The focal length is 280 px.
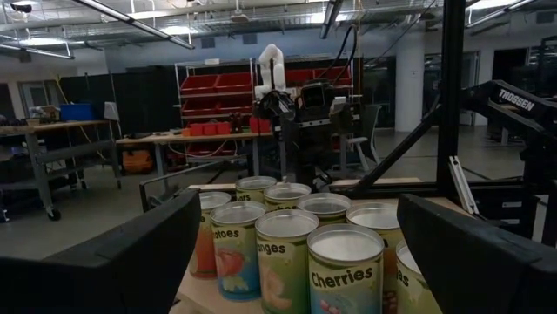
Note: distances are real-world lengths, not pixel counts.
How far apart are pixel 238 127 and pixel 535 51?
5350mm

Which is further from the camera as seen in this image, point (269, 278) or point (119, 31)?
point (119, 31)

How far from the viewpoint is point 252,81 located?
11.754 ft

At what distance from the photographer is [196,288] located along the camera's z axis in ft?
1.160

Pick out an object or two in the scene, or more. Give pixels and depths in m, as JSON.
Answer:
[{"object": "cans", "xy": [343, 261], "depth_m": 0.222}]

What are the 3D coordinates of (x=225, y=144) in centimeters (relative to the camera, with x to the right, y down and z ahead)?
(-68.6, -19.1, 355.4)

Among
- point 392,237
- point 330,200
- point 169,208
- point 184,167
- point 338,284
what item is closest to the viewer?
point 169,208

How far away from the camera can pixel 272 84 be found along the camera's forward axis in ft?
8.162

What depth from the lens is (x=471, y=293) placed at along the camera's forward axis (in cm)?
7.4

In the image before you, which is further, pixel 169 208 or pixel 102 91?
pixel 102 91

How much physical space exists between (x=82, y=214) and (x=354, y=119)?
356.6cm

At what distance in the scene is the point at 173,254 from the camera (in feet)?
0.273

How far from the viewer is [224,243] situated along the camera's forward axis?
318 mm

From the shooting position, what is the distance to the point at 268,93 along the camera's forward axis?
2.835ft

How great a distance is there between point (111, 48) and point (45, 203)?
3.310 meters

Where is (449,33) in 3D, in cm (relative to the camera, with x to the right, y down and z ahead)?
(39.1, -29.1, 64.5)

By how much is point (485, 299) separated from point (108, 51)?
20.889 ft

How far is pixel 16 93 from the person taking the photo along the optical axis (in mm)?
4673
